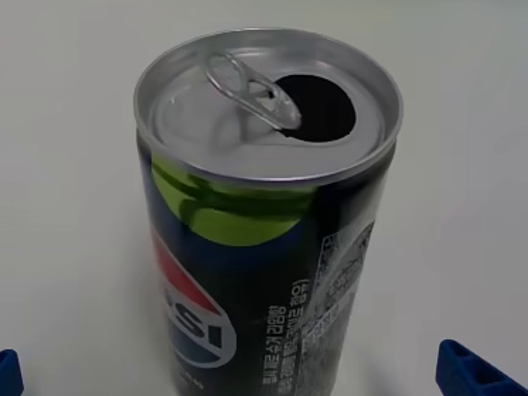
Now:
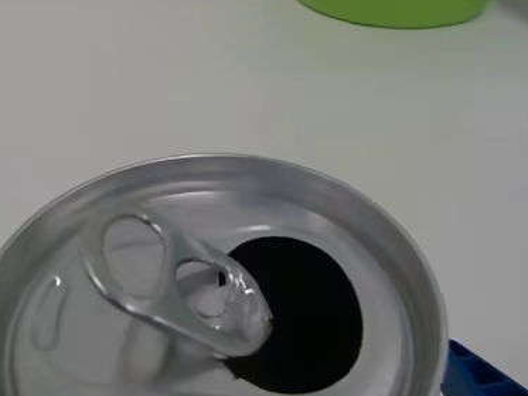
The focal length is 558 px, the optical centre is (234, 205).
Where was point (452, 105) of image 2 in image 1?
[421, 23]
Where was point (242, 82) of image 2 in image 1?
[236, 8]
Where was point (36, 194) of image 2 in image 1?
[67, 104]
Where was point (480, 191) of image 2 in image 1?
[443, 91]
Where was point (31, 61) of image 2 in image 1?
out of view
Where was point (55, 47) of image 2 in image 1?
out of view
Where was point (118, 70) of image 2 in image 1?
out of view
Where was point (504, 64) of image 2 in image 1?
out of view
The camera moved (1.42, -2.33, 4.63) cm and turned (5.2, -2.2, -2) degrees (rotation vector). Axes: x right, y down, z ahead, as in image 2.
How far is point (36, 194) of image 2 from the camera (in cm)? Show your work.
Same point in image 1: (67, 104)
Lens distortion: small
With the camera's turn undone = (67, 104) rotated by (-5.2, 2.2, 2) degrees = (95, 151)
Parallax in x = 95 - 36 = 59 px
Pixels from centre = 95 - 234 = -139 px
Depth = (focal length · move right - pixels from centre · move ahead) / parallax = (558 · 1.42 - (-139) · 4.63) / 59 = (792.36 - (-643.57)) / 59 = 1435.93 / 59 = 24.3 cm
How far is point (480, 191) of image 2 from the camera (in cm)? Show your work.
Same point in image 1: (443, 91)
Lens distortion: small
With the camera's turn undone = (443, 91) rotated by (-5.2, 2.2, 2) degrees = (468, 149)
Parallax in y = 149 - 191 = -42 px
Pixels from centre = 149 - 205 = -56 px
Depth = (focal length · move down - pixels from centre · move ahead) / parallax = (558 · (-2.33) - (-56) · 4.63) / (-42) = (-1300.14 - (-259.28)) / (-42) = -1040.86 / (-42) = 24.8 cm
